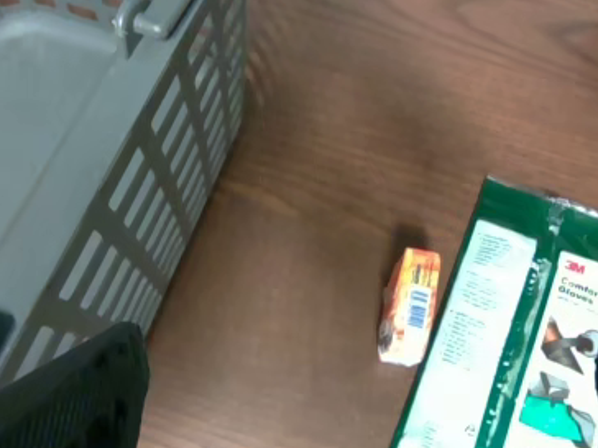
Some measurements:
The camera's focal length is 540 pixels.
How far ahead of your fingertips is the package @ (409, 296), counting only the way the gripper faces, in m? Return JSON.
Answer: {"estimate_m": 0.22}
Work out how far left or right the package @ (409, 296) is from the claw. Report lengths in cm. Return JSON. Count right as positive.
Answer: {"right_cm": 3}
